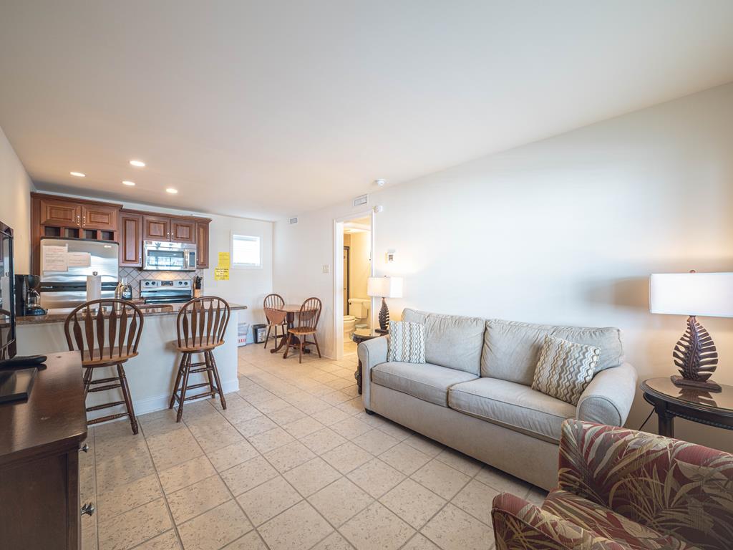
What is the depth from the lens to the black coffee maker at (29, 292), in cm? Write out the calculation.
Edges: (27, 274), (27, 315)
Real size across the view ≈ 34.9 cm
Size in pixels = 315 − 274 = 41 px
Focal length ≈ 310 px
Distance = focal length × real size / size in pixels = 310 × 34.9 / 41 = 263.9 cm
